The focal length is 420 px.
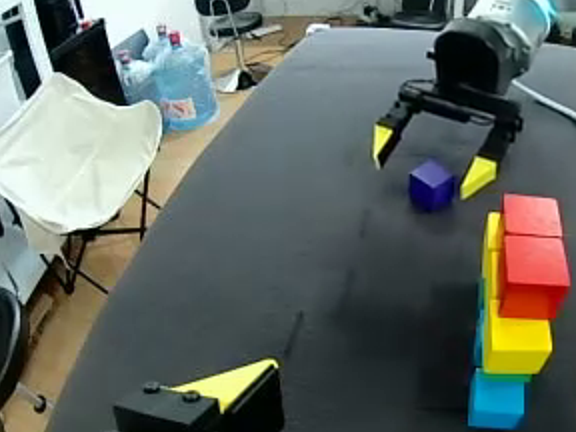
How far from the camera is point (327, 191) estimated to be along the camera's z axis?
41.8 cm

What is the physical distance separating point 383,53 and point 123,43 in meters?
1.982

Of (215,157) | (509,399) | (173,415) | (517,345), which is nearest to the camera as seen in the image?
(173,415)

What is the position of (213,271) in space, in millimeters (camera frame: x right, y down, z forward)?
(-68, 47, 371)

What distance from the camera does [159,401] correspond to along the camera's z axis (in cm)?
8.0

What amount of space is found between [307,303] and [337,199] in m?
0.121

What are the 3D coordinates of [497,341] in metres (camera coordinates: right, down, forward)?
(0.096, 0.061, 0.176)

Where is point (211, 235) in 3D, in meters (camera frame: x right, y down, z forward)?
(-0.075, 0.018, 0.404)

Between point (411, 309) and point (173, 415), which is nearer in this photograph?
point (173, 415)

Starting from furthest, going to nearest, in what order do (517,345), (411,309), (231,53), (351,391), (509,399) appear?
(231,53), (411,309), (351,391), (509,399), (517,345)

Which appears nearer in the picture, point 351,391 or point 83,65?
point 351,391

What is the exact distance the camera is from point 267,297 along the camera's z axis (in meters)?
0.338

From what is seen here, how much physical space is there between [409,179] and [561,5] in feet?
0.868

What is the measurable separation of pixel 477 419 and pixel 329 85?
491mm

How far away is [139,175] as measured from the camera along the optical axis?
1298 mm

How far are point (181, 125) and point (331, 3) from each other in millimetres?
1841

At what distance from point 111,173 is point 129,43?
3.998 ft

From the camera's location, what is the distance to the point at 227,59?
2832mm

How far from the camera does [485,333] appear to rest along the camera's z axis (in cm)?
20.7

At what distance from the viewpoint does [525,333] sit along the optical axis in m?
0.174

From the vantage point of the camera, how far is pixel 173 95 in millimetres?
2012

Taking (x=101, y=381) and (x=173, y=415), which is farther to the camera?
(x=101, y=381)

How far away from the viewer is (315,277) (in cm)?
34.4
